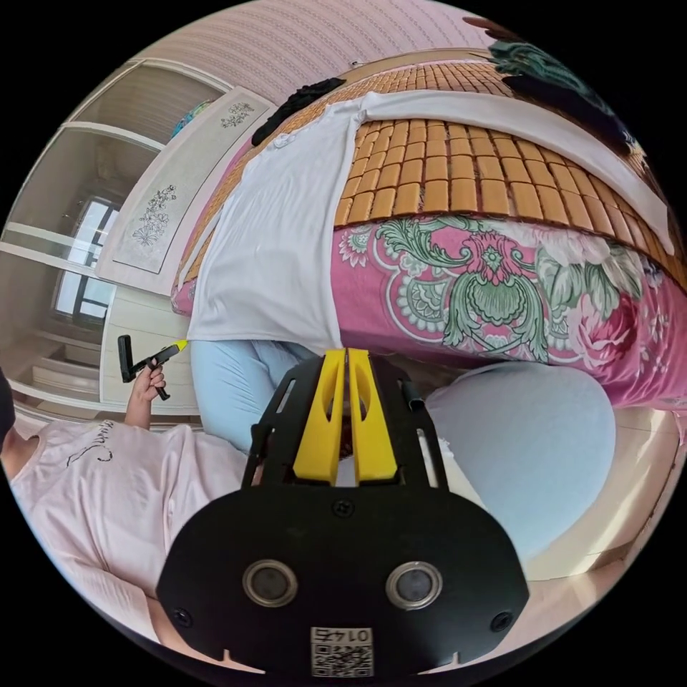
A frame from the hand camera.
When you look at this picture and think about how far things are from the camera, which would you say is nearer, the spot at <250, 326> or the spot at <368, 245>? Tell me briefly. The spot at <368, 245> is closest.
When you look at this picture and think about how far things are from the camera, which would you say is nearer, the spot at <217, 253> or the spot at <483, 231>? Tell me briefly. The spot at <483, 231> is closest.
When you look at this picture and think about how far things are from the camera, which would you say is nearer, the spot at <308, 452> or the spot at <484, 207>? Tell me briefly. The spot at <308, 452> is closest.
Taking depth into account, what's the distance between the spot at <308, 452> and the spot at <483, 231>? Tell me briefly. Just about 7.5 inches.
